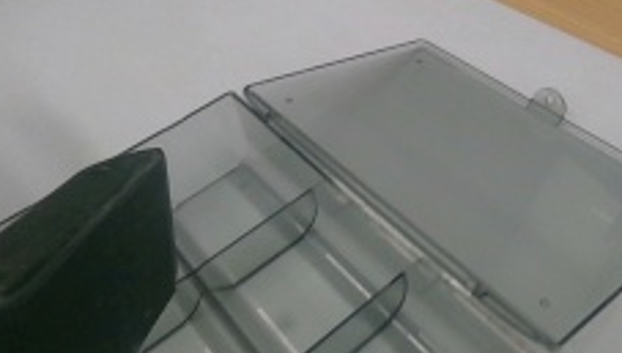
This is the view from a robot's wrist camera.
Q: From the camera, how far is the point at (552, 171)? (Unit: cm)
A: ~27.6 cm
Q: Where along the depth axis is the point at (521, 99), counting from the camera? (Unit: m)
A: ~0.310 m
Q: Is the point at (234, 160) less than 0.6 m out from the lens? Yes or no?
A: Yes
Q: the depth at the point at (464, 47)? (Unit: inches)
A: ~13.7 in
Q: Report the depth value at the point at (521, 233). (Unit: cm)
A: ~25.7 cm
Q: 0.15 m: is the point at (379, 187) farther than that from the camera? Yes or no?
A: Yes
